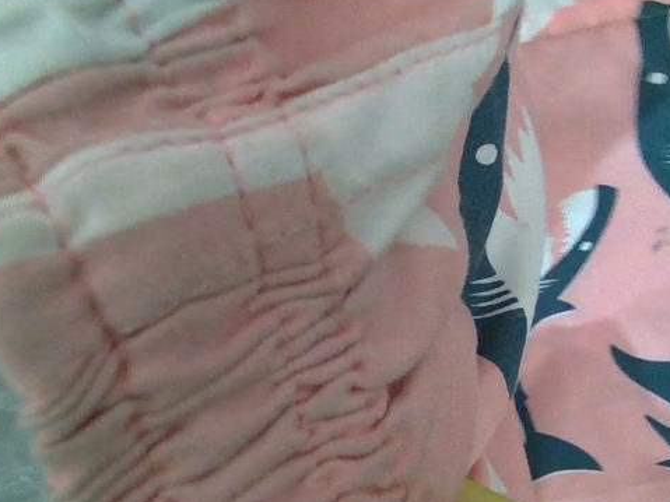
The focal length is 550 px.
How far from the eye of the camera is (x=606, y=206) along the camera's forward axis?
0.227 metres

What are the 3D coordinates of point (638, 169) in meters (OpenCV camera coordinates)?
(0.123, -0.033, 0.224)

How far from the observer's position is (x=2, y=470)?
0.296 metres

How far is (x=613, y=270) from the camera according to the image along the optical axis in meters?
0.231

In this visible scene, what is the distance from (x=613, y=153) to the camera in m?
0.224

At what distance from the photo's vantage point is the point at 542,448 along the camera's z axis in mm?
243

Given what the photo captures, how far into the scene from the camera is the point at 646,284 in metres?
0.230

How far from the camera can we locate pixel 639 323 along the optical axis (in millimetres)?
232

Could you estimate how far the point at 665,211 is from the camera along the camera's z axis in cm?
22.4

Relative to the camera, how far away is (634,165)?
8.81 inches
